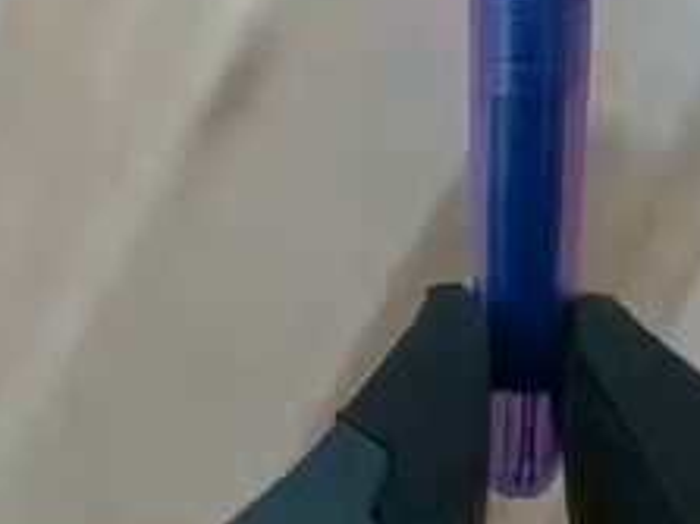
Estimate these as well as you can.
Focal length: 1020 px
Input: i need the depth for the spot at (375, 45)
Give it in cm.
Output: 16.8
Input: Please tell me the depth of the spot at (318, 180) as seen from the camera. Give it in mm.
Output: 170
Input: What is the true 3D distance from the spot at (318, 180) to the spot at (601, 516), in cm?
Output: 9.8
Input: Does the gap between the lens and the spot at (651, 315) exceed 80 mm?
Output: yep
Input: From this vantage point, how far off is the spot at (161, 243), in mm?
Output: 174
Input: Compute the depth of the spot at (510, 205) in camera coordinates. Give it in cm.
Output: 8.8
